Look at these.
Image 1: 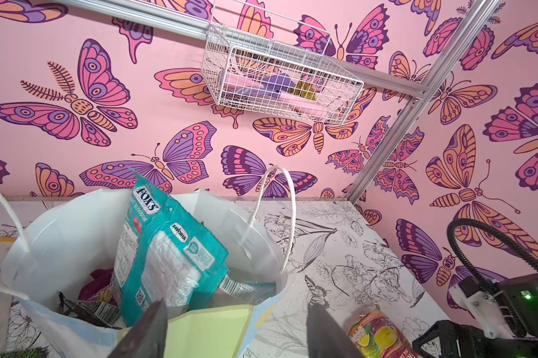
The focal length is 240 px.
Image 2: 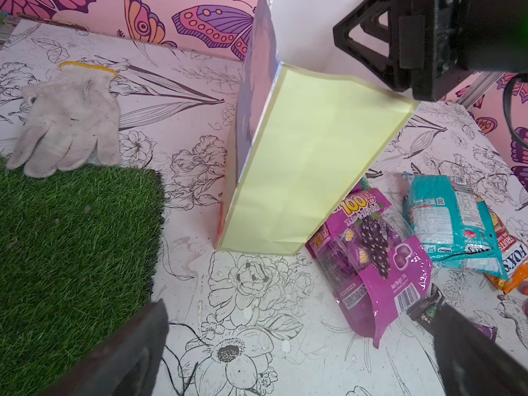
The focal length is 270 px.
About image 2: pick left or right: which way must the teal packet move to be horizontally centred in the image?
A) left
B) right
A
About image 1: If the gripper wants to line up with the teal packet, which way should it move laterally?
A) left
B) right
A
